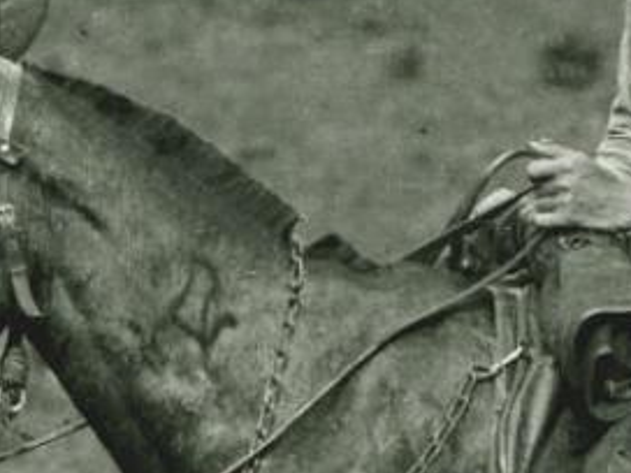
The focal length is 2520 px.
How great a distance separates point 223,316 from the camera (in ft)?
17.4

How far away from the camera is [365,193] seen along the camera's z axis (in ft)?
39.7

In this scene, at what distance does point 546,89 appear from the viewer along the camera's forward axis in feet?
40.7

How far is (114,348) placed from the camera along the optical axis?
5255 mm

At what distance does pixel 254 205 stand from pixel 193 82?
7.16m

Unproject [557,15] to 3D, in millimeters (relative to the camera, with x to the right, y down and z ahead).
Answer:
(1196, -1096, 12398)

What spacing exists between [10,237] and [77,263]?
0.16 meters

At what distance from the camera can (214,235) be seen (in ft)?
17.4

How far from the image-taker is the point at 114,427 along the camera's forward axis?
5.31 meters

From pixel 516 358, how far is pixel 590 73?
7.31 metres

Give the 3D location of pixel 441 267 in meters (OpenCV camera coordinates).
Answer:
(0.28, 0.07, 5.57)

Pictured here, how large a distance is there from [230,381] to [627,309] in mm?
866

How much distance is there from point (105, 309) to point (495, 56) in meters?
7.33

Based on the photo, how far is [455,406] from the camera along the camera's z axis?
521cm

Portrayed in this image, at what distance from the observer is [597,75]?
1243cm

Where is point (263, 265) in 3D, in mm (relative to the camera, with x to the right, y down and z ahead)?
(-108, 61, 5339)

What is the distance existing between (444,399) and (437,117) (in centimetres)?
713

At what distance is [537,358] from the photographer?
5217 mm
